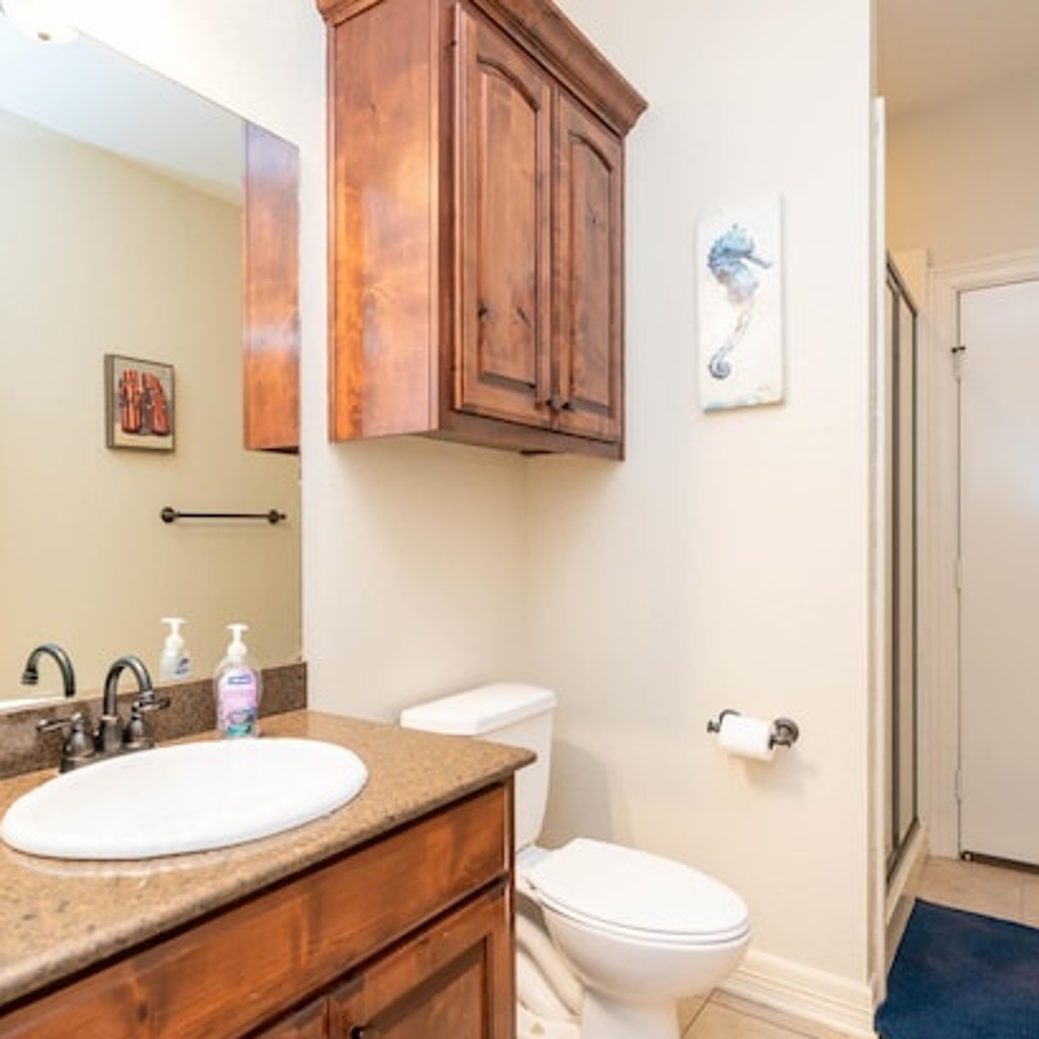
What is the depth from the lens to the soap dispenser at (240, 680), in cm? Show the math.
Opposite edges: (237, 623), (237, 737)
True size across the view ≈ 19.4 cm
Apparent size = 737 - 623 = 114 px
Focal length ≈ 770 px
Depth = focal length * true size / apparent size = 770 * 19.4 / 114 = 131.0 cm
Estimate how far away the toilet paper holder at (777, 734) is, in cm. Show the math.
Opposite edges: (707, 722), (799, 737)
True size across the view ≈ 22.1 cm
Apparent size = sqrt((799 - 707)^2 + (737 - 722)^2) = 93 px
Depth = focal length * true size / apparent size = 770 * 22.1 / 93 = 183.0 cm
